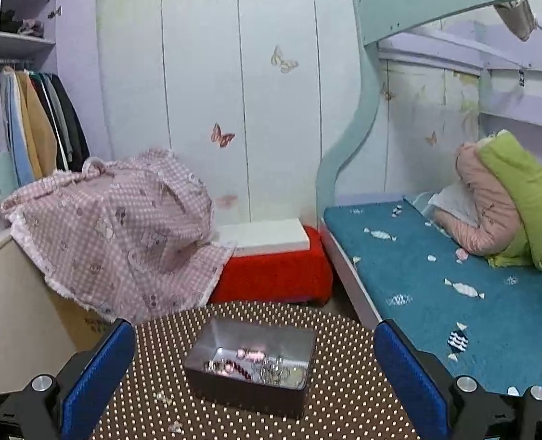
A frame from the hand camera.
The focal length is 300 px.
The depth of the red stool at (273, 272) exceeds that of the dark metal box at (251, 370) by 103 cm.
Between pixel (175, 430) and the blue cover at (494, 310), the object deeper in the scene is the blue cover at (494, 310).
As far as I can tell, pixel (62, 127) is 110 cm from the camera.
Measured from the camera, pixel (151, 366) is 37 cm away.
Checking pixel (71, 324) against pixel (311, 113), the one with less depth is pixel (71, 324).
